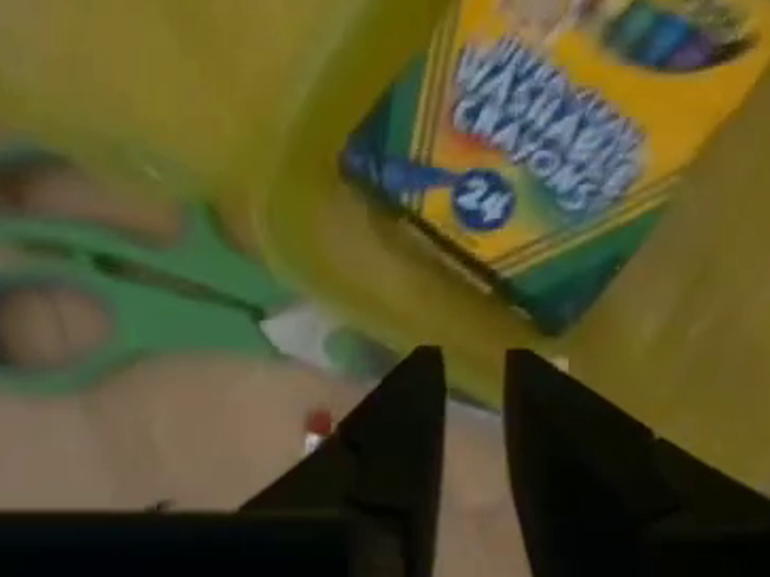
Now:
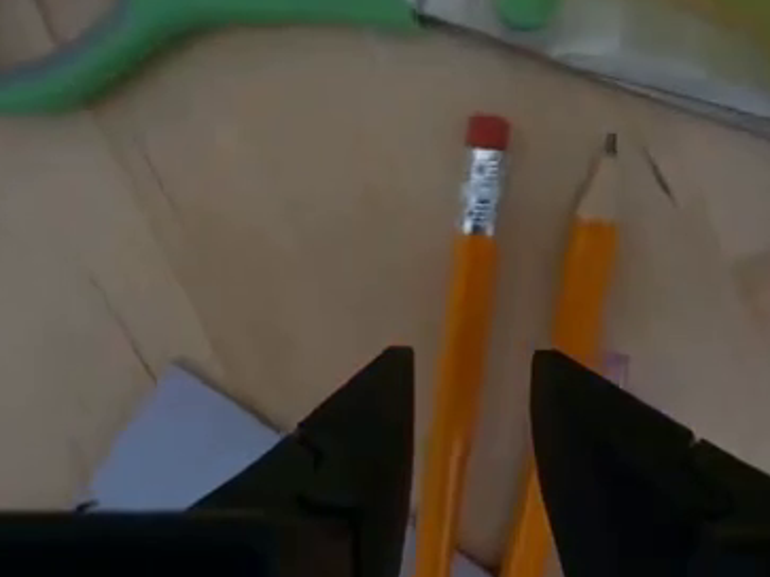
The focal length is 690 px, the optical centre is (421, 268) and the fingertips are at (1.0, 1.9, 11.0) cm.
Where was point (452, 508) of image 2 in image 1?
out of view
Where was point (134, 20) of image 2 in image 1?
[114, 346]
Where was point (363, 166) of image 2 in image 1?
[242, 438]
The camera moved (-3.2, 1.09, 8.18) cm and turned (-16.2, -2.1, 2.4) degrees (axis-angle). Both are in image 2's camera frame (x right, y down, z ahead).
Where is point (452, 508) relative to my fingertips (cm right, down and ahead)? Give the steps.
In image 1: out of view, so can't triangulate
Depth ≈ 12.1 cm
Right of the camera = (x − centre x) × depth ÷ focal length = (452 − 421) × 12.1 ÷ 690 = 0.5 cm
Down from the camera = (y − centre y) × depth ÷ focal length = (508 − 268) × 12.1 ÷ 690 = 4.2 cm
From the fingertips = (right, down, depth) − fingertips = (0.5, 4.2, 12.1) − (1.0, 1.9, 11.0) = (-0.5, 2.3, 1.1) cm
Between the fingers? no
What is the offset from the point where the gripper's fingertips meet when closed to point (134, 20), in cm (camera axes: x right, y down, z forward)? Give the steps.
In image 1: (114, 346)
Lens distortion: small
Without the rotation = (114, 346) rotated by (16.2, 2.1, -2.4) degrees = (142, 162)
Parallax in y = 162 − 20 = 142 px
Pixels from centre = 162 − 268 = -106 px
Depth = (focal length × move down − pixels from centre × move ahead) ÷ parallax = (690 × 1.09 − (-106) × 8.18) ÷ 142 = (752.1 − (-867.08)) ÷ 142 = 1619.18 ÷ 142 = 11.4 cm
Right of the camera = (x − centre x) × depth ÷ focal length = (134 − 421) × 11.4 ÷ 690 = -4.7 cm
Down from the camera = (y − centre y) × depth ÷ focal length = (20 − 268) × 11.4 ÷ 690 = -4.1 cm
From the fingertips = (right, down, depth) − fingertips = (-4.7, -4.1, 11.4) − (1.0, 1.9, 11.0) = (-5.7, -6.0, 0.4) cm
Between the fingers? no
